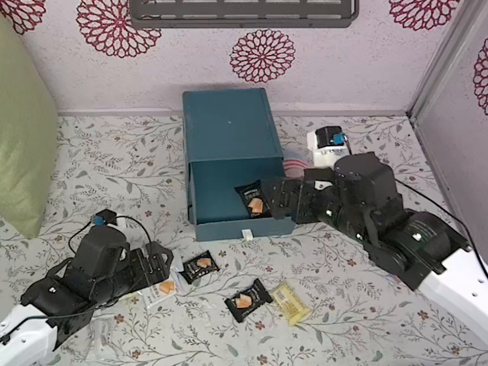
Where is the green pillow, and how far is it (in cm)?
(0, 140), 85.8 cm
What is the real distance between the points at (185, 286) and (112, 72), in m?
0.60
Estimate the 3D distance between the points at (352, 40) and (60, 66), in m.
0.76
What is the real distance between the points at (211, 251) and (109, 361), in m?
0.30
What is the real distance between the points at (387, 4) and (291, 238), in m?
0.60
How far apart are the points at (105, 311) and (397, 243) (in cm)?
59.3
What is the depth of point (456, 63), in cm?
111.2
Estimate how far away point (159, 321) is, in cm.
87.6
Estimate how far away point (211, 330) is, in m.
0.87
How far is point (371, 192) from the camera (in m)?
0.54
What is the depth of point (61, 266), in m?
0.64
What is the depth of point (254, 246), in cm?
98.6
